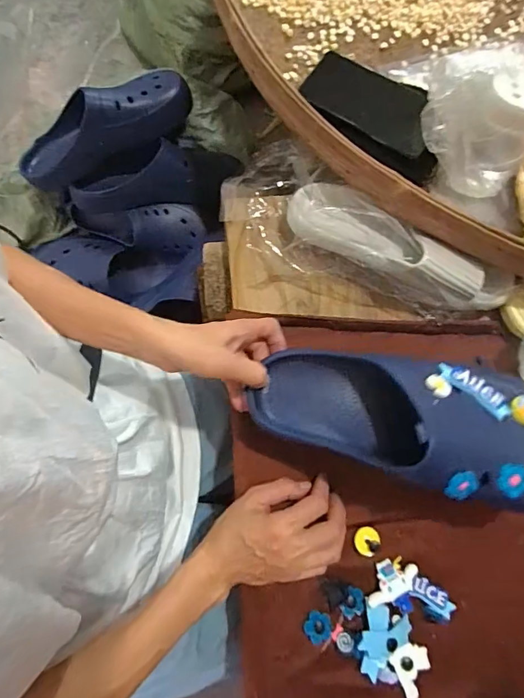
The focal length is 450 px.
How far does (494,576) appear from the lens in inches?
18.58

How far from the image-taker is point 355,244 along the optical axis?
469 millimetres

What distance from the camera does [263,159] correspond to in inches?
22.74

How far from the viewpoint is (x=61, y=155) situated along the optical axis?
2.386ft

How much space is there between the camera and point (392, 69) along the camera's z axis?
548mm

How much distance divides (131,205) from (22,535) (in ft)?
2.02

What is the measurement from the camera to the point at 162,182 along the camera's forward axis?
784 mm

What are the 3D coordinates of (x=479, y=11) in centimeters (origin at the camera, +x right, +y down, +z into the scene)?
(31.3, -48.8, 56.2)

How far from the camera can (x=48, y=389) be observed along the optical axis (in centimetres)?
32.9

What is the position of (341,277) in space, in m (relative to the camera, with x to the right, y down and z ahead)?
(0.097, -0.091, 0.524)

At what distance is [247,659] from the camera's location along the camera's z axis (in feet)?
1.55

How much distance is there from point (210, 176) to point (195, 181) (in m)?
0.03

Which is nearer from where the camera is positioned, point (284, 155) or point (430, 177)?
point (430, 177)

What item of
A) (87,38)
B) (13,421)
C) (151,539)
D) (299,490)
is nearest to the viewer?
(13,421)

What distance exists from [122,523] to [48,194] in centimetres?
77.2

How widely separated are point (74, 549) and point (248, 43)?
53.9 cm

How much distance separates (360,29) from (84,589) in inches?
28.95

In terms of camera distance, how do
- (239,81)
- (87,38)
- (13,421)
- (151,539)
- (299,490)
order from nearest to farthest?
(13,421)
(299,490)
(151,539)
(239,81)
(87,38)

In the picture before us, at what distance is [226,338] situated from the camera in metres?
0.42

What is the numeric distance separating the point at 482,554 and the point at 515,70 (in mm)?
487

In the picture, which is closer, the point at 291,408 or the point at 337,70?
the point at 291,408

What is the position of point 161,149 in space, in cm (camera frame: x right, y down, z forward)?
(-17.5, -35.7, 74.8)

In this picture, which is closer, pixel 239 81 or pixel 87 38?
pixel 239 81
